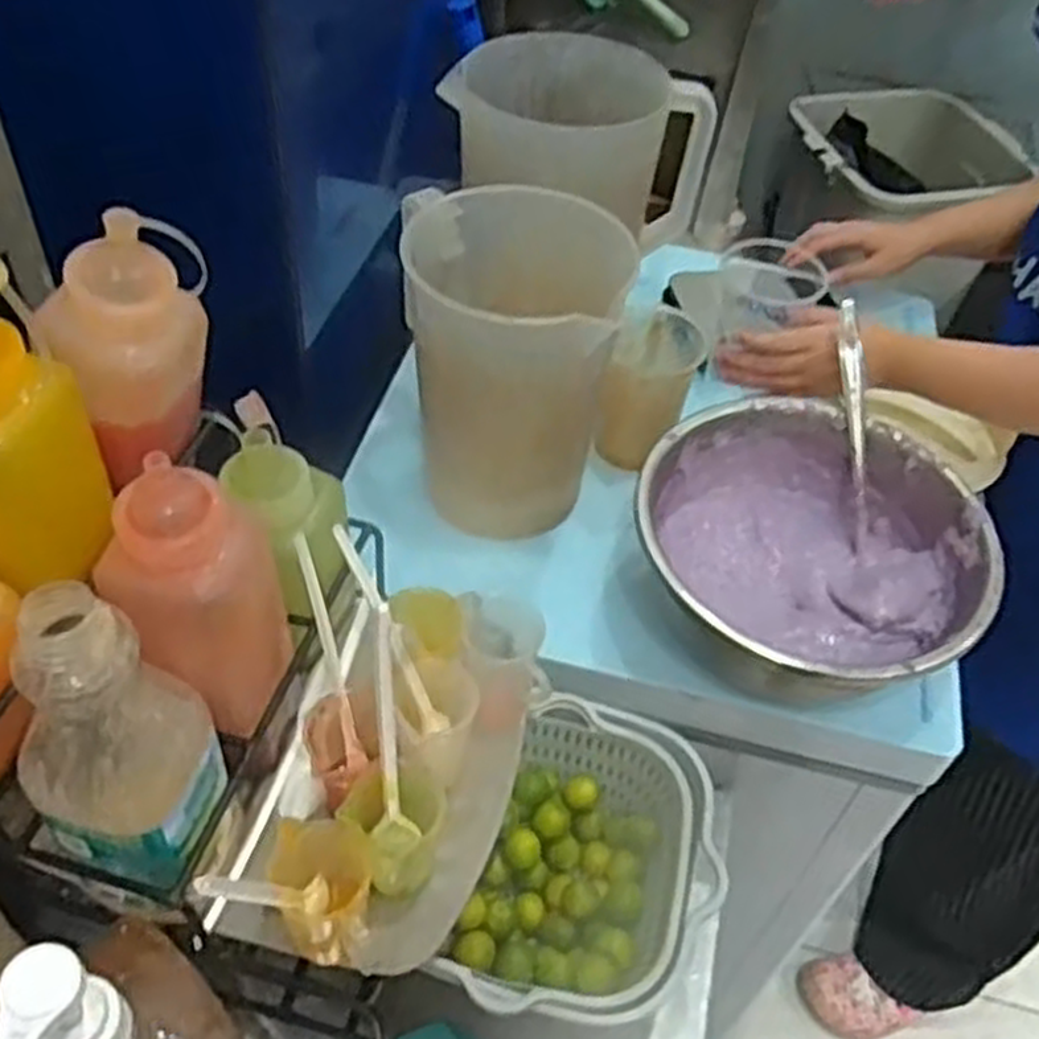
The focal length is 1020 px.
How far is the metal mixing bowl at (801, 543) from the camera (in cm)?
80.8
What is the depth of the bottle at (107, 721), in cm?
51.6
